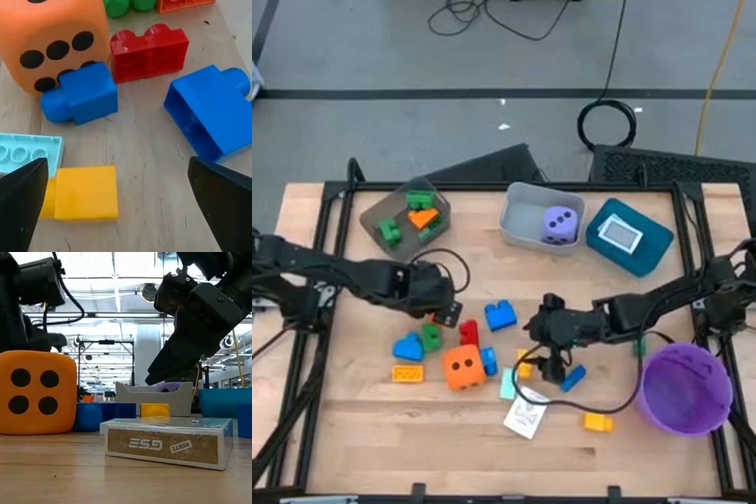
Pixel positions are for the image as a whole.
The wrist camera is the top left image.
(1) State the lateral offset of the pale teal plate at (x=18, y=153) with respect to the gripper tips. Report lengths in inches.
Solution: 2.7 inches left
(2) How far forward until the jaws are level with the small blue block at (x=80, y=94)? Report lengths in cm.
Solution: 7.2 centimetres
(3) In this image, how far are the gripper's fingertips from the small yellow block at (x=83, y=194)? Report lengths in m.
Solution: 0.039 metres
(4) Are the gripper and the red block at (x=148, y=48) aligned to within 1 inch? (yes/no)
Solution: No
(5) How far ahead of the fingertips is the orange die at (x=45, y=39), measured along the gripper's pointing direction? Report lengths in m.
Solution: 0.063 metres
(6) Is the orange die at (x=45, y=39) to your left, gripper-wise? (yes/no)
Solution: Yes
